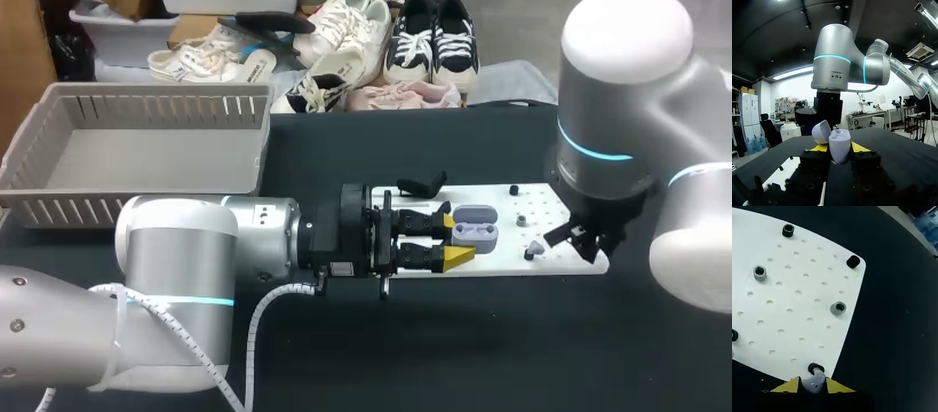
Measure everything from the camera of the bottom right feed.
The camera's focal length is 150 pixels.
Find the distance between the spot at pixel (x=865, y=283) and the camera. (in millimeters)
about 179 millimeters

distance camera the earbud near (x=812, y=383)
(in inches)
about 3.5 inches

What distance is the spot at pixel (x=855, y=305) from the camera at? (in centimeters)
about 16.6 centimeters

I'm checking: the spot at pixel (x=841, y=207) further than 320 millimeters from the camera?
no

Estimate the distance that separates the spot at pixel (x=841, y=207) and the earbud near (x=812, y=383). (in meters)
about 0.252 meters

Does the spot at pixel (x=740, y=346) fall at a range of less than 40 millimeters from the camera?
no

